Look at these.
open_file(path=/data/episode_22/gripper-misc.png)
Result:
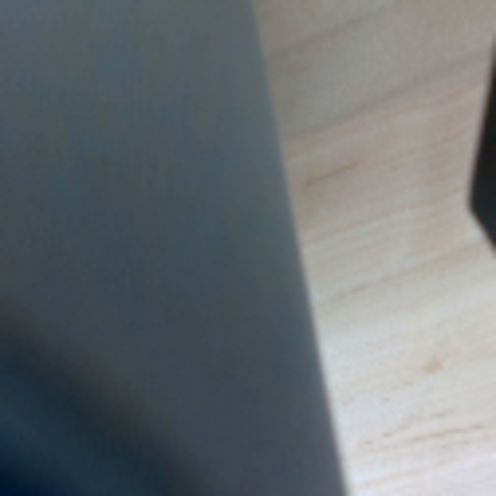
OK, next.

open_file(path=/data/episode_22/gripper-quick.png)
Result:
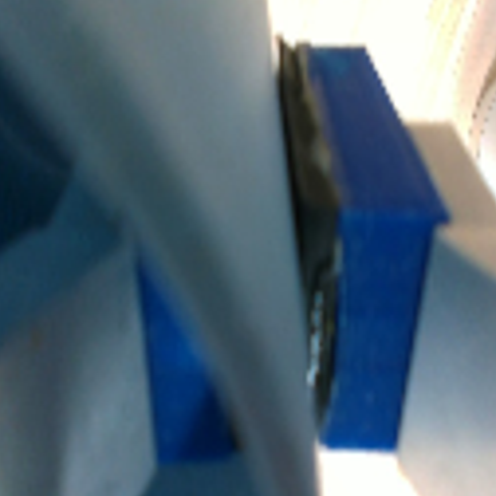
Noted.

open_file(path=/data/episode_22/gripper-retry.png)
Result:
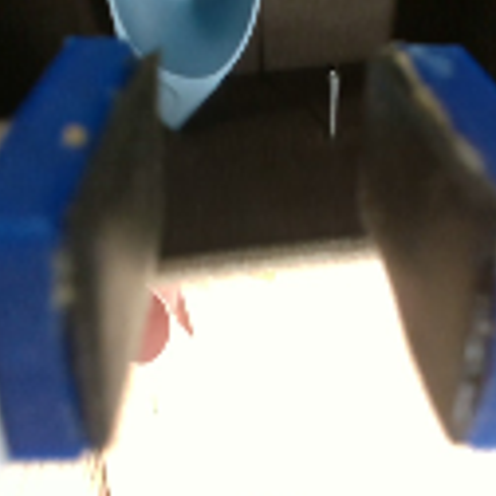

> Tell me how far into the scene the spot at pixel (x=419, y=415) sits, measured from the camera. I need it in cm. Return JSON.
{"value_cm": 77.3}
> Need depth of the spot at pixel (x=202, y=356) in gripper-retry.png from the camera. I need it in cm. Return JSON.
{"value_cm": 73.8}
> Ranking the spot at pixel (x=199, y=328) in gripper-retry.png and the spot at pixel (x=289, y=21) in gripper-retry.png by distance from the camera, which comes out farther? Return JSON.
{"value": "spot at pixel (x=199, y=328) in gripper-retry.png"}
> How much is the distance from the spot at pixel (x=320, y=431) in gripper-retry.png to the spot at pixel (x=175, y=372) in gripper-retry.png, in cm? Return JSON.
{"value_cm": 24.3}
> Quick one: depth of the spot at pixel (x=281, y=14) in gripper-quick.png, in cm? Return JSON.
{"value_cm": 45.9}
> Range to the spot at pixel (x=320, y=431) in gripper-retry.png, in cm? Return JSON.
{"value_cm": 78.1}
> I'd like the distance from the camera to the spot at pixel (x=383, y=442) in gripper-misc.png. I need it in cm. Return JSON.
{"value_cm": 17.4}
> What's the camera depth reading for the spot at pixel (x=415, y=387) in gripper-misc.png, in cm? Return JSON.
{"value_cm": 16.4}
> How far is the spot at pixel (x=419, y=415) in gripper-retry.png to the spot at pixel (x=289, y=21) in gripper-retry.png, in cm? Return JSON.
{"value_cm": 49.4}
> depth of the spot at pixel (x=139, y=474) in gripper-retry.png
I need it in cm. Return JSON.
{"value_cm": 80.8}
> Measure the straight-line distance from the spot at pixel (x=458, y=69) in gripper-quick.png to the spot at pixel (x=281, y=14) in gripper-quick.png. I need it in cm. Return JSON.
{"value_cm": 17.9}
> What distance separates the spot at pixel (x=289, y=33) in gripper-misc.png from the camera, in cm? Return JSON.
{"value_cm": 11.4}
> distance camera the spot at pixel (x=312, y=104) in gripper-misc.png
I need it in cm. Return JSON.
{"value_cm": 12.1}
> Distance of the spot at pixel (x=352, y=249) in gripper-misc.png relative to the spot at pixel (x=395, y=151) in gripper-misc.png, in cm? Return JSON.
{"value_cm": 2.4}
